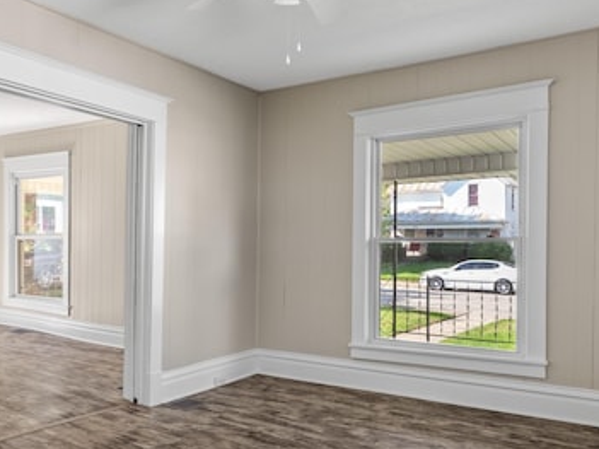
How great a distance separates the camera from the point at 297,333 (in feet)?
16.9

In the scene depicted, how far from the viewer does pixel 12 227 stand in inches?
296

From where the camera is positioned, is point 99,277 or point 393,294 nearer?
point 393,294

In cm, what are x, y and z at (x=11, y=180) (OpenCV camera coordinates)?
(-407, -63, 755)

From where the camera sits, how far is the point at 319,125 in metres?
5.14

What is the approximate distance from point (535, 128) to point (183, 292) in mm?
2902

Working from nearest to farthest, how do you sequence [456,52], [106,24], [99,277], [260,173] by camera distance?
[106,24] < [456,52] < [260,173] < [99,277]

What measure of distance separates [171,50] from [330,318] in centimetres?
260

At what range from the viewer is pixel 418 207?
15.7 ft

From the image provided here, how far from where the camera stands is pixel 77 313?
6.73m

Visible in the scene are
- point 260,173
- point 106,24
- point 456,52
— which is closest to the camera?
point 106,24

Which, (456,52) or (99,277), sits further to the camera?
(99,277)

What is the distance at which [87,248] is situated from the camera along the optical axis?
6.71m

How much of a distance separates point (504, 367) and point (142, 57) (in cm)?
352

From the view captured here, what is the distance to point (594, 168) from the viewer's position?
4.08 meters

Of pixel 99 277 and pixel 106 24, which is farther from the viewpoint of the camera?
pixel 99 277

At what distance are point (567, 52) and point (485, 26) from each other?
67 cm

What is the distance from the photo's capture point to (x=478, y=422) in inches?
156

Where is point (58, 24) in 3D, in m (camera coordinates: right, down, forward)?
(-1.55, -1.28, 3.50)

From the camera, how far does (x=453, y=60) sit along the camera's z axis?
4587 millimetres

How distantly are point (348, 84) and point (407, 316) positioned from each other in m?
2.06

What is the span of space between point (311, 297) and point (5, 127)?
4.99 metres

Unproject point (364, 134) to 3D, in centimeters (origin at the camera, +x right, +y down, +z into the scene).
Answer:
(53, -76, 490)
